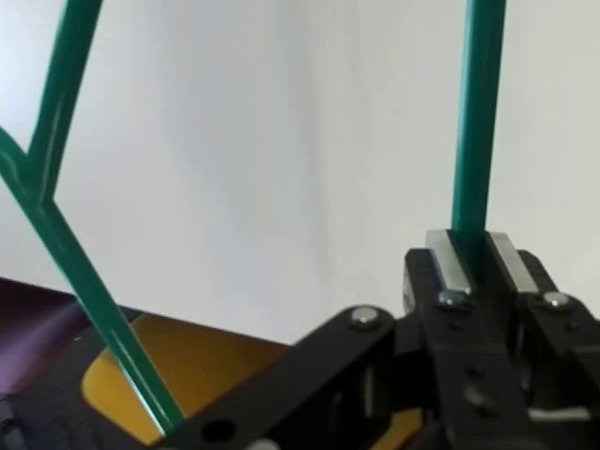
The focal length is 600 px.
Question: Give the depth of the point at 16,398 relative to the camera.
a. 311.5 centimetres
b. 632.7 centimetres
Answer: a

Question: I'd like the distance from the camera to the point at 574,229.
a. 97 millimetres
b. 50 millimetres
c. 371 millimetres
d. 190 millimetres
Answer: c

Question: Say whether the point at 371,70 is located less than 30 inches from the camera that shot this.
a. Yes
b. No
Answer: a

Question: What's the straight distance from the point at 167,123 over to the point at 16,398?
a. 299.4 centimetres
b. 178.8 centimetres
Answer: a

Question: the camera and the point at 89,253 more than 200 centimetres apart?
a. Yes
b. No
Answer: b

